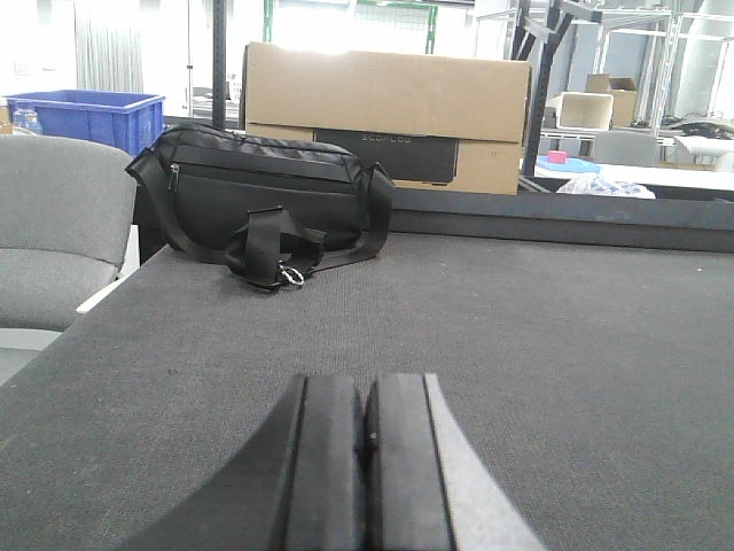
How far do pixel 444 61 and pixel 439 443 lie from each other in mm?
875

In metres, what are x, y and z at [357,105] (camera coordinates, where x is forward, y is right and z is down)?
(0.886, 0.006, -0.227)

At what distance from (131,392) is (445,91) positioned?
65.7 cm

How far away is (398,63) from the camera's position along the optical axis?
34.61 inches

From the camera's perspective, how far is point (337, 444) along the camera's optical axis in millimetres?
85

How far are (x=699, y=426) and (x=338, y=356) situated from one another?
11.32 inches

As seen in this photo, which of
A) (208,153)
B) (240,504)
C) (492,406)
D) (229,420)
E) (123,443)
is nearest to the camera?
(240,504)

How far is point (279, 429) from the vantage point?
0.090 meters

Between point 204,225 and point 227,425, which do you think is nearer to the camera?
point 227,425

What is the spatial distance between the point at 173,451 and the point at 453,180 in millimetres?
664

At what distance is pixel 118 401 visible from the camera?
0.421m

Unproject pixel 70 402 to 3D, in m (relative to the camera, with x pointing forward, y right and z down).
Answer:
(0.416, -0.205, 0.110)

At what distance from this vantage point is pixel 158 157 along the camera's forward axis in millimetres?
754

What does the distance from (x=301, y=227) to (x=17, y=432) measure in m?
0.384

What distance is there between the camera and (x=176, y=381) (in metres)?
0.451

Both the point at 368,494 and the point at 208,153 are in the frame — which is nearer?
the point at 368,494

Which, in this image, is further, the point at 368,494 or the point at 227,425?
the point at 227,425

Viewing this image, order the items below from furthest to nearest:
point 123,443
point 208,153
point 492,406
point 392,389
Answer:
point 208,153, point 492,406, point 123,443, point 392,389

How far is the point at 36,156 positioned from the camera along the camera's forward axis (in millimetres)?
1125

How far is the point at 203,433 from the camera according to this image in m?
0.388

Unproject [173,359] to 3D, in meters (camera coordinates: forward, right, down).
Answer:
(0.484, -0.152, 0.093)

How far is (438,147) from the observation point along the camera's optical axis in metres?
0.907

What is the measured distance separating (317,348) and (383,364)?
6.4 centimetres
